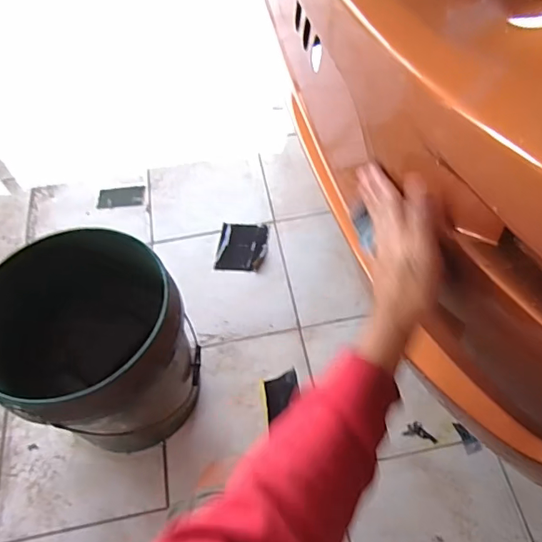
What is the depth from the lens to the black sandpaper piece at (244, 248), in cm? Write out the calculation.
Edges: (216, 248), (268, 248)
Physical size across the line of sight ≈ 12.1 cm
Size in pixels = 268 − 216 = 52 px
Focal length ≈ 480 px
Distance from the camera = focal length × physical size ÷ size in pixels = 480 × 12.1 ÷ 52 = 111.7 cm
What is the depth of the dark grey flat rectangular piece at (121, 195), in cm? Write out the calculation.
Edges: (97, 200), (144, 195)
Physical size across the line of sight ≈ 12.3 cm
Size in pixels = √((144 − 97)² + (200 − 195)²) = 47 px
Distance from the camera = focal length × physical size ÷ size in pixels = 480 × 12.3 ÷ 47 = 125.6 cm
